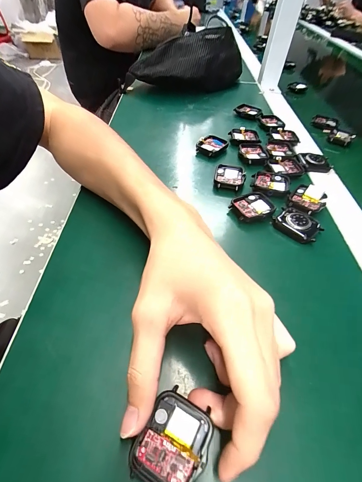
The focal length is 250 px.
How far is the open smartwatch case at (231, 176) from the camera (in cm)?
32.4
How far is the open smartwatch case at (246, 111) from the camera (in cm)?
46.3
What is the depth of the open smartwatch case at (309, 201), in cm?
29.7
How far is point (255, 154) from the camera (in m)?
0.36
